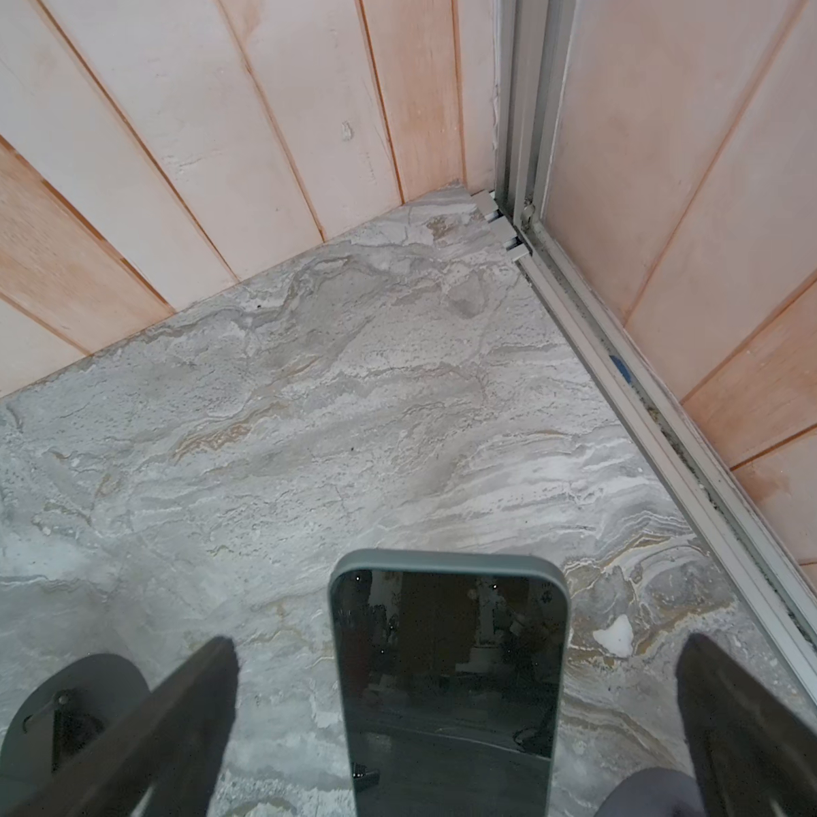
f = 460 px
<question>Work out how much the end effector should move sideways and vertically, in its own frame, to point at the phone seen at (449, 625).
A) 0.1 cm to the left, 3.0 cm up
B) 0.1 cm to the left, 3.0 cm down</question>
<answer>B</answer>
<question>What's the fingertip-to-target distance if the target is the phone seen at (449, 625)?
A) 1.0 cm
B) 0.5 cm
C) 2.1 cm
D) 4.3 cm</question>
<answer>D</answer>
